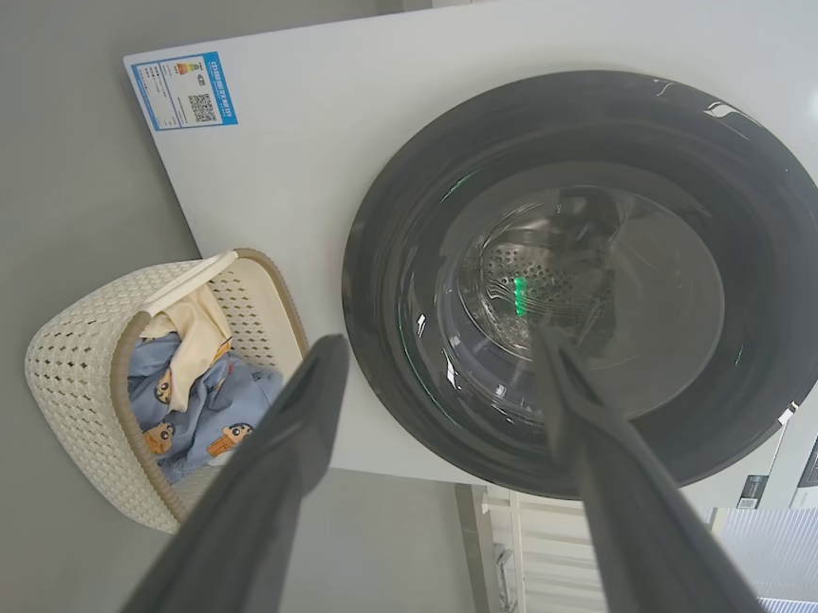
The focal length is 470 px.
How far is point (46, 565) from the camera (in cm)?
39.3
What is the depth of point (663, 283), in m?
0.472
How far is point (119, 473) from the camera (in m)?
0.378
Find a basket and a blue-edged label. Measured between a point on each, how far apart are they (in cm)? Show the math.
Basket: pixel (80, 350), depth ≈ 36.0 cm
Blue-edged label: pixel (181, 83), depth ≈ 45.7 cm
Offset across the image ≈ 24.5 cm
Depth offset = 45.7 - 36.0 = 9.7 cm
Distance = √(offset across the image² + depth offset²) = √(24.5² + 9.7²) = 26.4 cm
